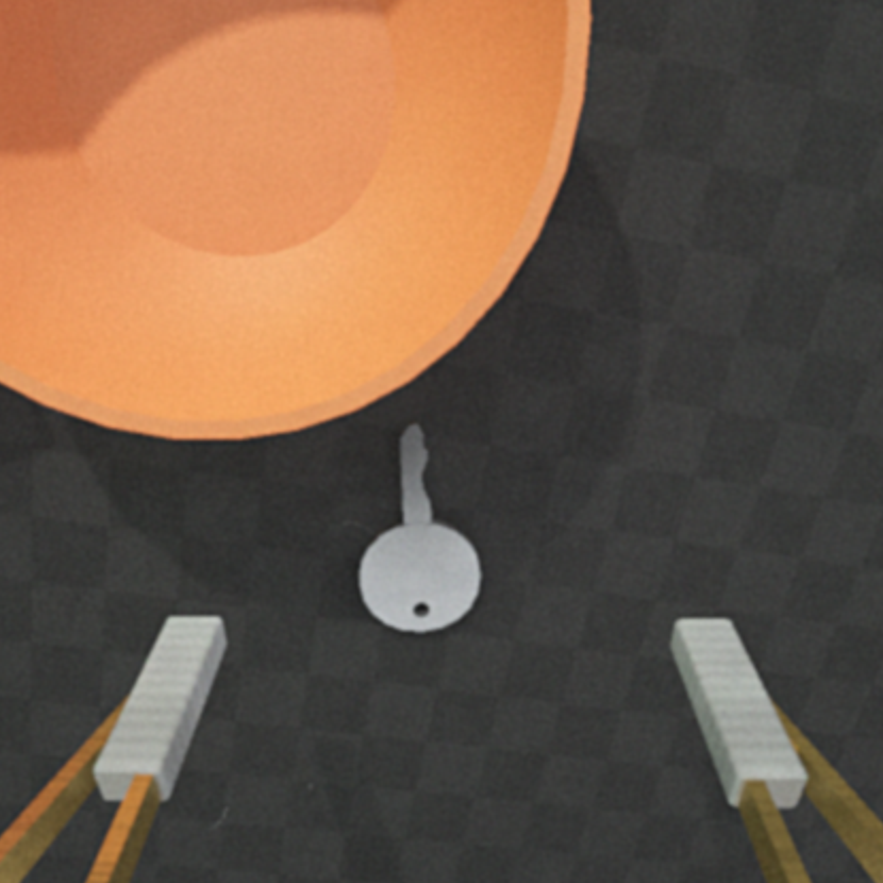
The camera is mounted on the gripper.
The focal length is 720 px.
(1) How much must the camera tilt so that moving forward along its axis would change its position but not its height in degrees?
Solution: 72 degrees
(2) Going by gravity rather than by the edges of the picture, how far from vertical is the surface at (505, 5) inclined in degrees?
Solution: 31 degrees
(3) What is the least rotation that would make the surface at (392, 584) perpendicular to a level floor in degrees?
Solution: 90 degrees
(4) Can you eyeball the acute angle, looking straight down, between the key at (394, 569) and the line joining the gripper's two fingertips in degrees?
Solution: 68 degrees
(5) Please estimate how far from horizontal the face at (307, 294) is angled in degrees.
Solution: 44 degrees
